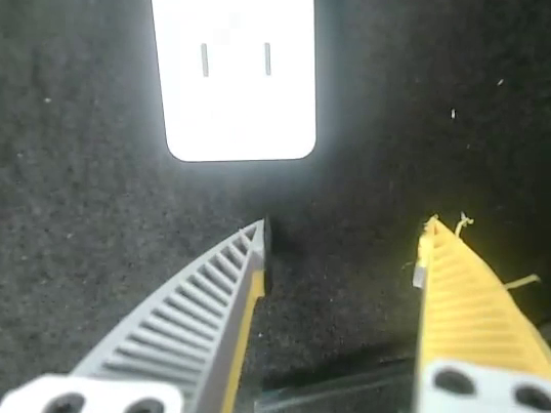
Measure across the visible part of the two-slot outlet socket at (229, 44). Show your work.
Physical size ~ 3.3 cm
Opposite edges: (157, 46), (313, 43)
Apparent size = sqrt((313 - 157)**2 + (46 - 43)**2) = 156 px
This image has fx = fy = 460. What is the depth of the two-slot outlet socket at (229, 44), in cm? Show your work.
Distance from the camera = focal length * physical size / apparent size = 460 * 3.3 / 156 = 9.7 cm
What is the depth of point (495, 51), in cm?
11.5
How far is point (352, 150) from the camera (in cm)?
12.1
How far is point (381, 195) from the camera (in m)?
0.12
